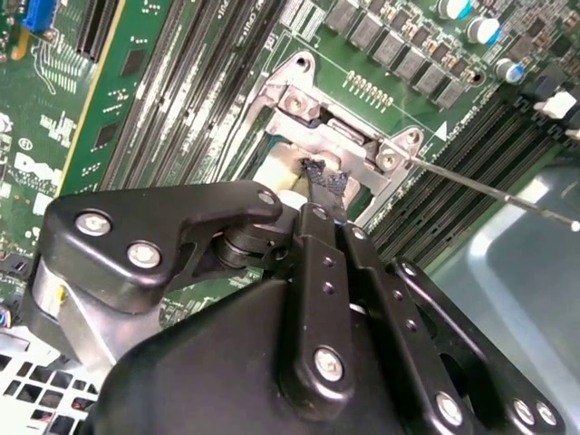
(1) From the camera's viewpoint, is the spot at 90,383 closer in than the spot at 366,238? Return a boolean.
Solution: false
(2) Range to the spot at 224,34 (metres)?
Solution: approx. 0.128 m
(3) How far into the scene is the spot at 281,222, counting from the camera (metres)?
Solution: approx. 0.117 m
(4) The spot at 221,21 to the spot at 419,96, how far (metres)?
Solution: approx. 0.080 m
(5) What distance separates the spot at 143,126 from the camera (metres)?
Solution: approx. 0.143 m
